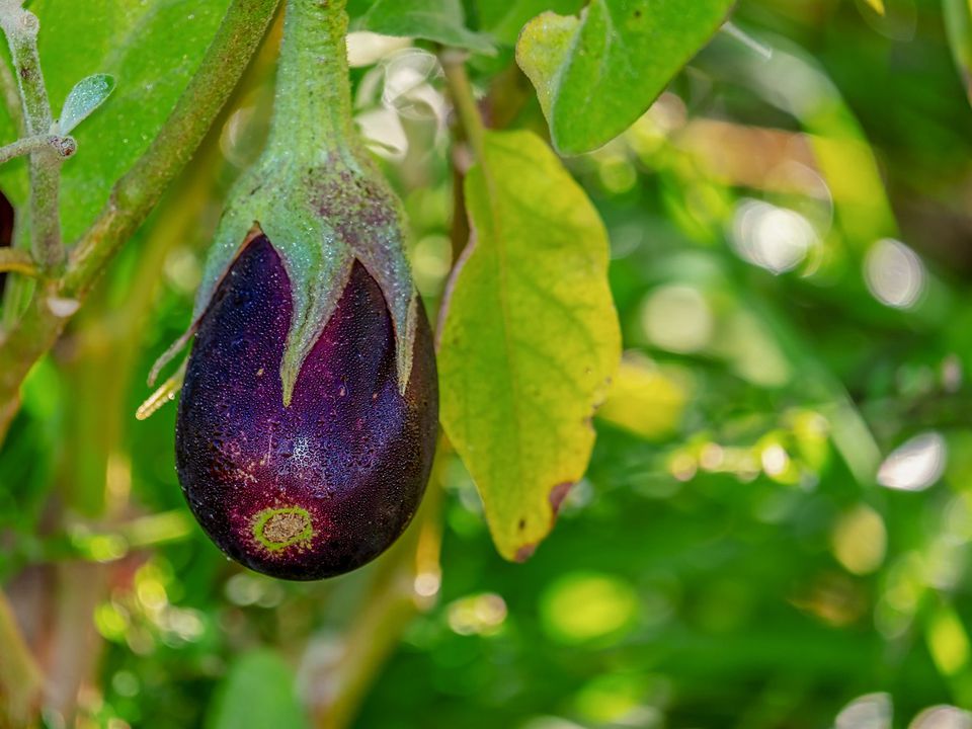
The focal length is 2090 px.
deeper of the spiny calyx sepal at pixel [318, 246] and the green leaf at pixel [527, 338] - The green leaf.
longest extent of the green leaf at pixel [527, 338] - 5 inches.
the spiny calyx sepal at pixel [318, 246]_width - 2 inches.
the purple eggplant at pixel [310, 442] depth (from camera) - 19 inches.
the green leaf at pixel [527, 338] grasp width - 2 inches.
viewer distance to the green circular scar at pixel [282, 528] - 20 inches.
